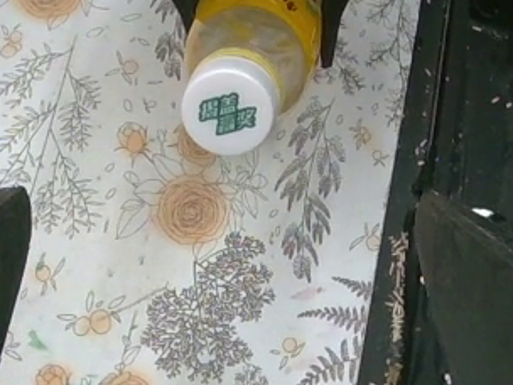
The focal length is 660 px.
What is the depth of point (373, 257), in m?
0.370
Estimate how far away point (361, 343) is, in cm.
35.4
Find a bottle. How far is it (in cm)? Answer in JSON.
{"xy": [255, 32], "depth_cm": 23.2}
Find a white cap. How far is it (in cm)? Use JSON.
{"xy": [230, 95], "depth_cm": 20.4}
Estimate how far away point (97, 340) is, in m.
0.352
